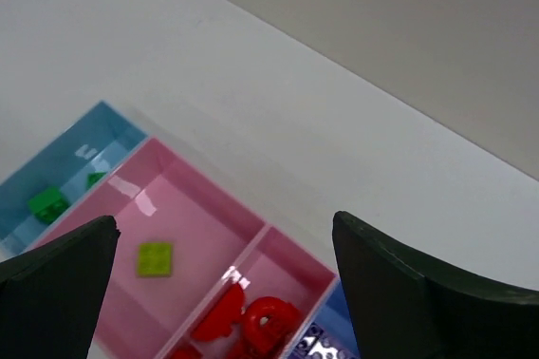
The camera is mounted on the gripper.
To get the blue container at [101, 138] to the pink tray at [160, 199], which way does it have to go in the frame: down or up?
down
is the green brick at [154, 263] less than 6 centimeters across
yes
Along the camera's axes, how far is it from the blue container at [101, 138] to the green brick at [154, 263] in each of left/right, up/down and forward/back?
7.5 centimeters right, 13.0 centimeters down, 6.1 centimeters back
